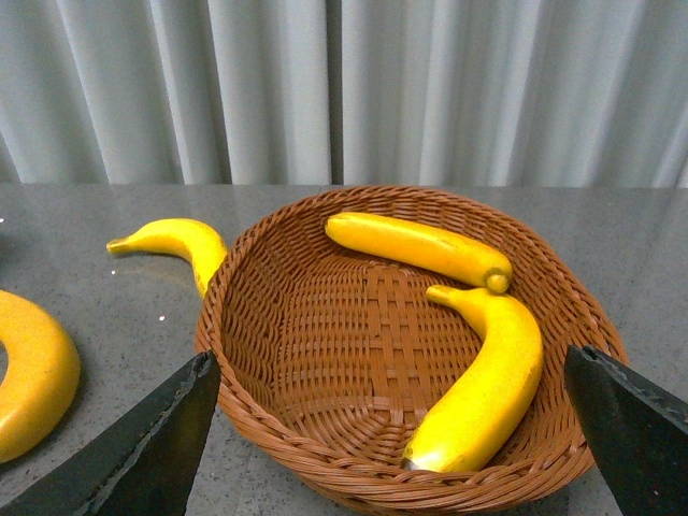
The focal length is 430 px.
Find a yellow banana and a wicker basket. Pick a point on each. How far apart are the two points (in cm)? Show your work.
Yellow banana: at (443, 252), depth ≈ 36.8 cm
Wicker basket: at (326, 335), depth ≈ 32.5 cm
Offset in the image plane ≈ 11.8 cm
Depth offset = 36.8 - 32.5 = 4.3 cm
Total distance = √(offset in the image plane² + depth offset²) = √(11.8² + 4.3²) = 12.6 cm
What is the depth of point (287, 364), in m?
0.295
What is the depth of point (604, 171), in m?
0.636
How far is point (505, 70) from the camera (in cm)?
56.9
